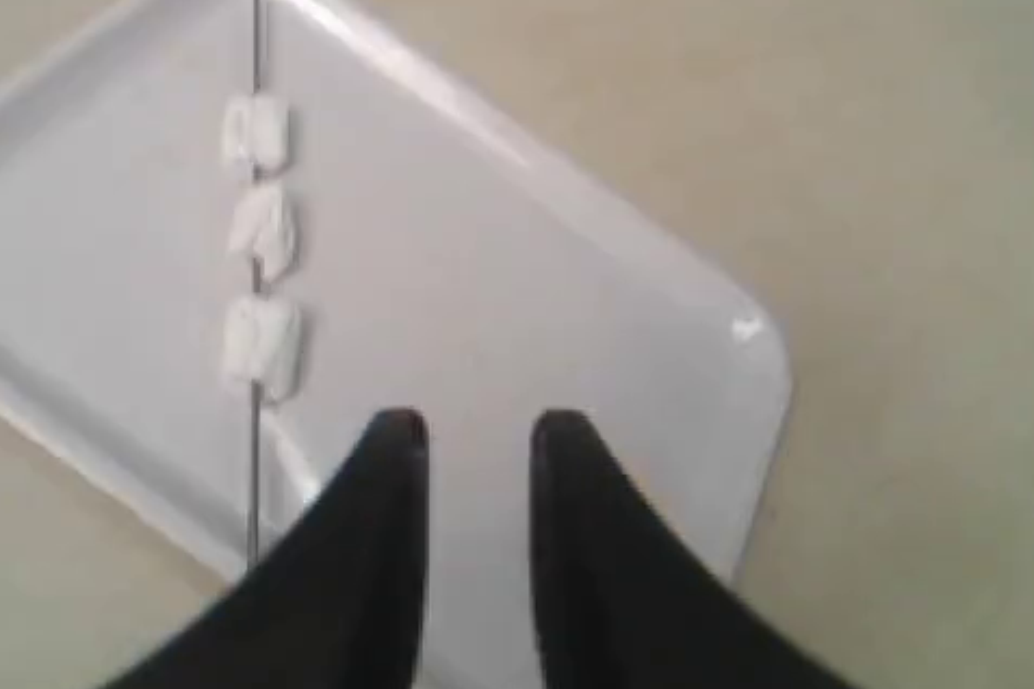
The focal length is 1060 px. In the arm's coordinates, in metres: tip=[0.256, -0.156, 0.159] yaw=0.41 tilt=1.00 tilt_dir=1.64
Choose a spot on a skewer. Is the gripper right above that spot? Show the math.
Skewer: at (254, 477)
Where the gripper would land: (134, 685)
Error right in the image ≈ 0.023 m
Error up in the image ≈ 0.052 m
Image right, in the arm's axes = (cos(yaw), sin(yaw)) = (cos(0.41), sin(0.41)) = (0.917, 0.399)
Image up, in the arm's axes = (-sin(yaw), cos(yaw)) = (-0.399, 0.917)
Move = error right × image right + error up × image up = 0.023 × (0.917, 0.399) + 0.052 × (-0.399, 0.917) = (0.000, 0.057) m
Goal = tip + move = (0.256, -0.156) + (0.000, 0.057) = (0.256, -0.099) m
Length of the move = √(0.000² + 0.057²) = 0.057 m
Lined up (within 0.02 m)? 0.057 ≥ 0.02, so no
